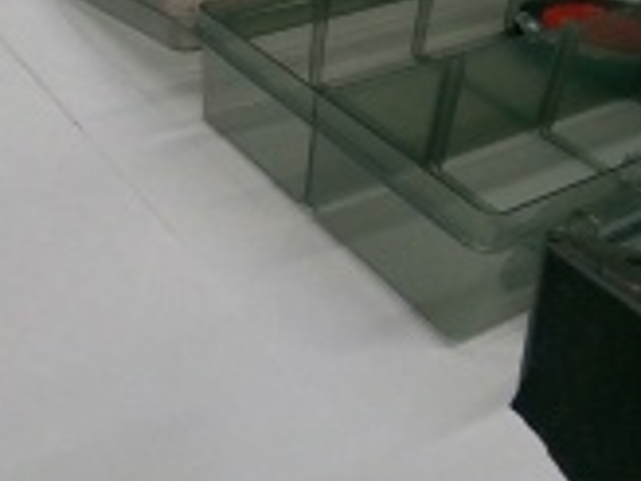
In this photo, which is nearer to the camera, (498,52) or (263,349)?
(263,349)

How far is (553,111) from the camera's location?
0.301 m

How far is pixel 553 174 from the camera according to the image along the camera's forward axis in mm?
284

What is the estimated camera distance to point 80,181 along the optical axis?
0.845 ft

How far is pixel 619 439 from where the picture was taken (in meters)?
0.090

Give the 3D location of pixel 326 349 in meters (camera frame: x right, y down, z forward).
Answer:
(0.000, 0.027, 0.214)

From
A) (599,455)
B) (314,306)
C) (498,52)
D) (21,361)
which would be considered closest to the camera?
(599,455)

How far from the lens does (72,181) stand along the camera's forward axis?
0.843 ft

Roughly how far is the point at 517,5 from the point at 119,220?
19.9 centimetres

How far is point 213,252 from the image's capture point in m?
0.238

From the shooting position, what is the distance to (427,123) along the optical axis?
0.870 feet

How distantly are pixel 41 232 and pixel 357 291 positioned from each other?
0.091 meters

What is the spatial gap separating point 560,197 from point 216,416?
0.305ft

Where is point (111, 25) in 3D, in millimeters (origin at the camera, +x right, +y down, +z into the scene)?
(-87, -89, 342)

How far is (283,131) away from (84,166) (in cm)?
6.6

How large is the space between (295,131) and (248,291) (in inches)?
1.99

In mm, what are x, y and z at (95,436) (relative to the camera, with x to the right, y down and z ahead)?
(-50, 44, 184)

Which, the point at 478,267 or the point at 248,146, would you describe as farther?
the point at 248,146

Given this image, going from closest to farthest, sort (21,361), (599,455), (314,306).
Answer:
(599,455), (21,361), (314,306)

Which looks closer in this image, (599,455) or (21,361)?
(599,455)

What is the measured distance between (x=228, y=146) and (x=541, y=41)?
10.2 cm

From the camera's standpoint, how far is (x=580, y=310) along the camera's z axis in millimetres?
95

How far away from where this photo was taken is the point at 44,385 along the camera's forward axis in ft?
0.633
